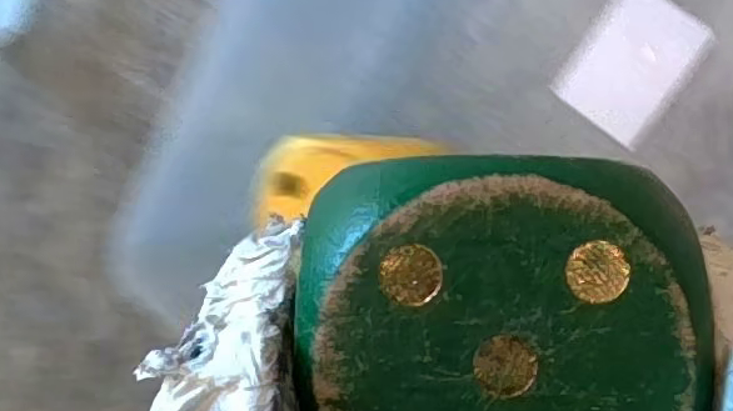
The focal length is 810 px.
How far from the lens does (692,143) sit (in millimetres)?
244

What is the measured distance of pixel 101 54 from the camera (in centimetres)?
36.3

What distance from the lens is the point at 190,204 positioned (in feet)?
1.027

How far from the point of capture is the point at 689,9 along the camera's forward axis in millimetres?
244

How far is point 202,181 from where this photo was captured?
0.326 meters

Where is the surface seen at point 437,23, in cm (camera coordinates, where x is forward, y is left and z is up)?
(28.5, -2.5, 6.2)

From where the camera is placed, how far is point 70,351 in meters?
0.381

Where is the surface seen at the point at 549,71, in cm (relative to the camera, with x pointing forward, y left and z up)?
(26.6, -6.0, 4.3)

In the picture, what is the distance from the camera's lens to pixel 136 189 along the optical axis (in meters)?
0.357

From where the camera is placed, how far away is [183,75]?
0.341 metres

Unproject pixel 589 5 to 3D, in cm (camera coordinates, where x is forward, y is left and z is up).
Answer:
(25.9, -7.1, 6.3)

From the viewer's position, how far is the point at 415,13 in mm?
289

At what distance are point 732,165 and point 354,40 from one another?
13.9cm

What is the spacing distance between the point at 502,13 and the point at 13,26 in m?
0.237
